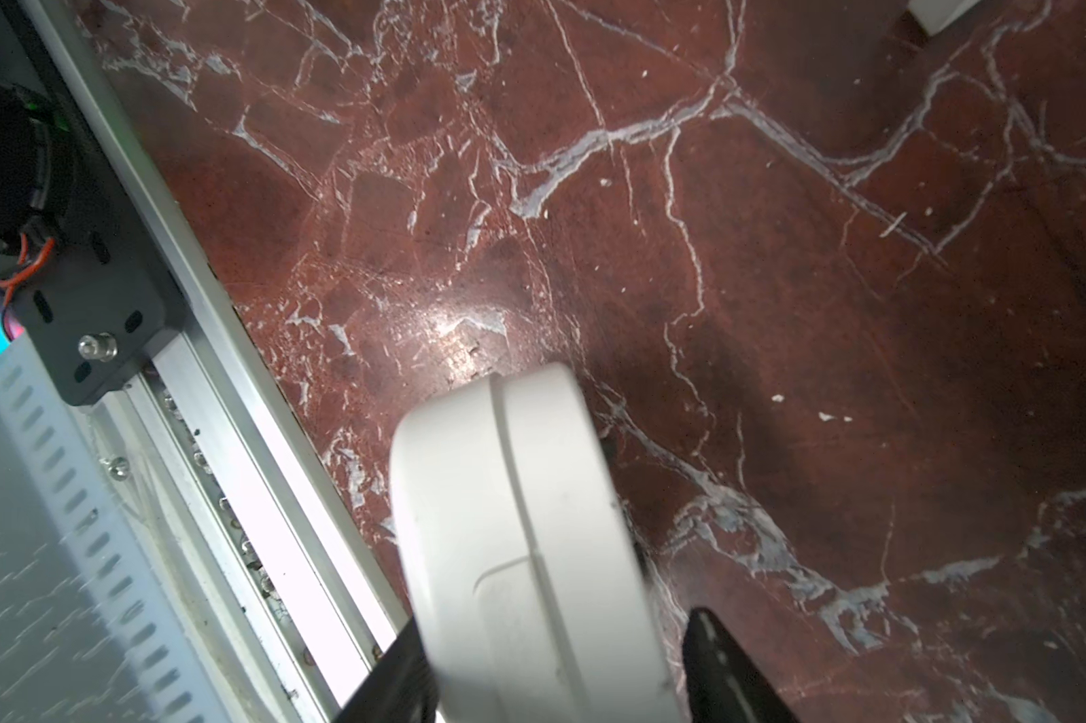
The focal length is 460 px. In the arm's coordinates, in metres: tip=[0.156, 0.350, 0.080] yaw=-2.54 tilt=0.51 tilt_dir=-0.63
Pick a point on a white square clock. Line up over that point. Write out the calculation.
White square clock: at (524, 519)
Spot straight below the gripper: (561, 631)
Error right in the image ≈ -0.003 m
Error up in the image ≈ 0.028 m
Image right, in the arm's axes = (cos(yaw), sin(yaw)) = (cos(-2.54), sin(-2.54)) = (-0.824, -0.566)
Image up, in the arm's axes = (-sin(yaw), cos(yaw)) = (0.566, -0.824)
Move = error right × image right + error up × image up = -0.003 × (-0.824, -0.566) + 0.028 × (0.566, -0.824) = (0.018, -0.021) m
Goal = tip + move = (0.156, 0.350) + (0.018, -0.021) = (0.174, 0.329) m
Distance to move = √(0.018² + (-0.021)²) = 0.028 m
Lined up before moving (within 0.02 m)? 0.028 ≥ 0.02, so no
